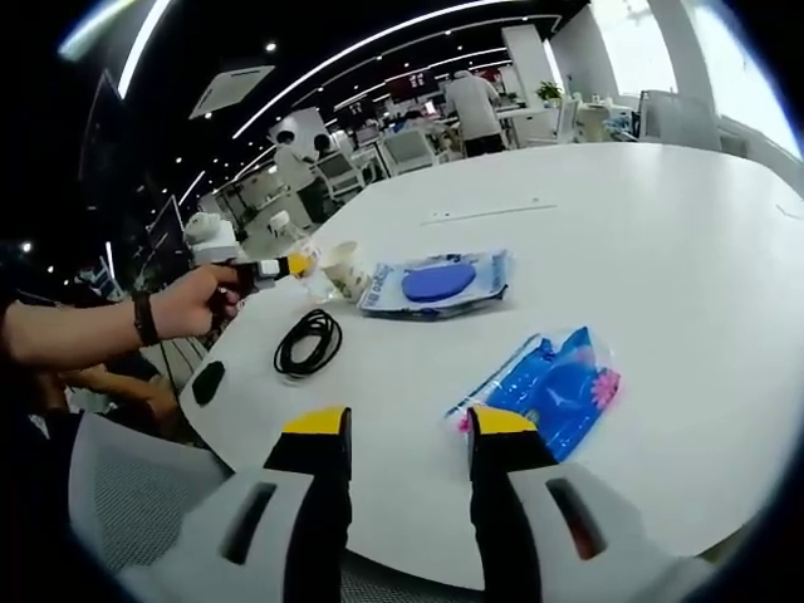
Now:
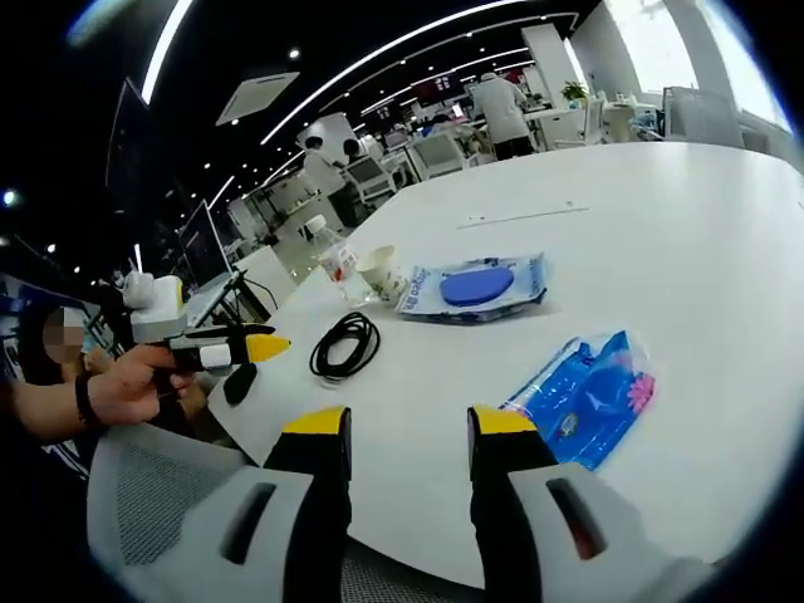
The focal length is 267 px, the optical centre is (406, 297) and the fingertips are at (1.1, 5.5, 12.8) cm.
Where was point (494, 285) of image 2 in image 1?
[456, 281]
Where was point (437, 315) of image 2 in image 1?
[398, 312]
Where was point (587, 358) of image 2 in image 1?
[548, 354]
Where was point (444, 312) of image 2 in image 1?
[405, 308]
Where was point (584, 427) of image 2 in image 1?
[547, 423]
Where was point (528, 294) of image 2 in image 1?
[489, 290]
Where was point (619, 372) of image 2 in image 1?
[582, 368]
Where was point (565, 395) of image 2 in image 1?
[526, 391]
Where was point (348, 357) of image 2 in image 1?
[311, 354]
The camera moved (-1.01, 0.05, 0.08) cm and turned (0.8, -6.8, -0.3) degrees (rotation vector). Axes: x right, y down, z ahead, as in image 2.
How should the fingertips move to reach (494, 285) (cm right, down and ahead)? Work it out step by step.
In image 1: (456, 281)
Lens distortion: small
Without the rotation = (456, 281) rotated by (-0.8, 6.8, 0.3) degrees = (490, 285)
Disparity in x = 490 − 494 = -4 px, too small to triangulate
Depth by eye ≈ 33.9 cm
Right of the camera ≈ 11.6 cm
Down from the camera ≈ -1.5 cm
Offset = (right, down, depth) − fingertips = (11.6, -1.5, 33.9) − (1.1, 5.5, 12.8) = (10.5, -7.0, 21.1) cm
Between the fingers? no
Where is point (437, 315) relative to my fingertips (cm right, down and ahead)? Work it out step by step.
In image 1: (398, 312)
Lens distortion: small
Without the rotation = (398, 312) rotated by (-0.8, 6.8, 0.3) degrees = (430, 316)
Disparity in x = 430 − 437 = -7 px, too small to triangulate
Depth by eye ≈ 35.1 cm
Right of the camera ≈ 4.2 cm
Down from the camera ≈ 2.5 cm
Offset = (right, down, depth) − fingertips = (4.2, 2.5, 35.1) − (1.1, 5.5, 12.8) = (3.1, -3.0, 22.3) cm
Between the fingers? no
